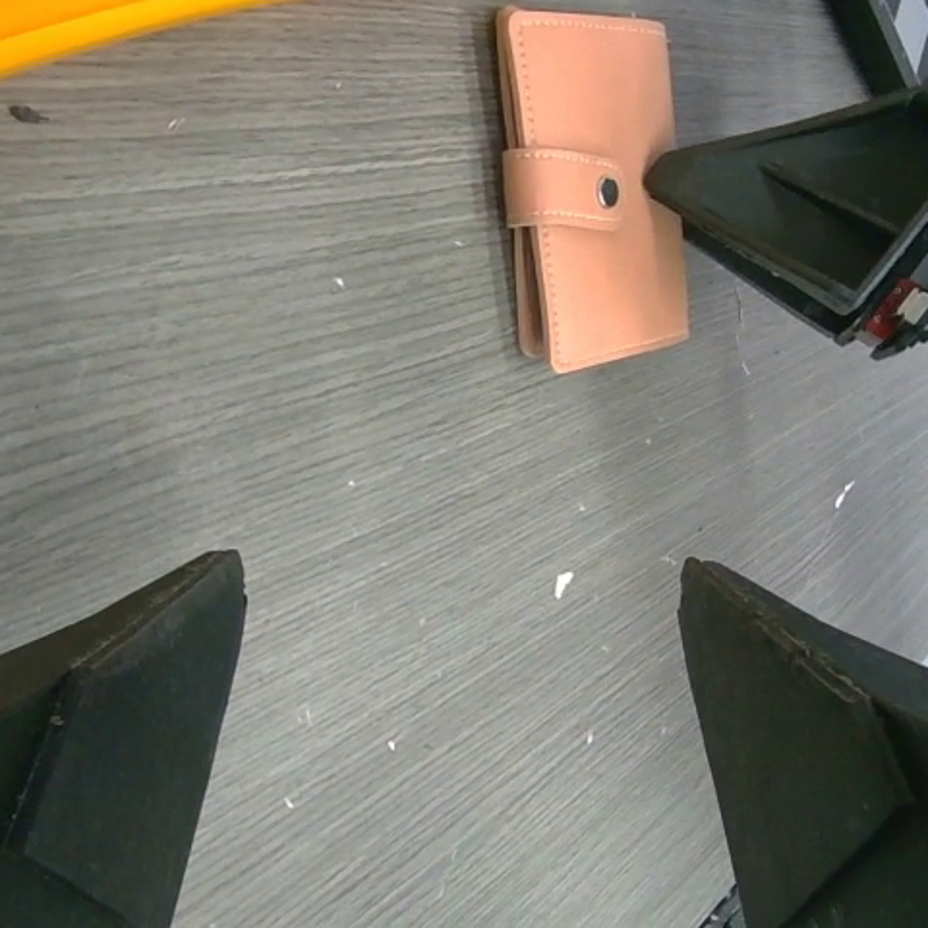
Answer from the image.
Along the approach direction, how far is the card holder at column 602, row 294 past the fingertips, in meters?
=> Approx. 0.128m.
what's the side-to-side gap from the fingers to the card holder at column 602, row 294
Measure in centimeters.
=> 4.4cm right to line up with the card holder at column 602, row 294.
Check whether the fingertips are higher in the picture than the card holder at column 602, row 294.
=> No.
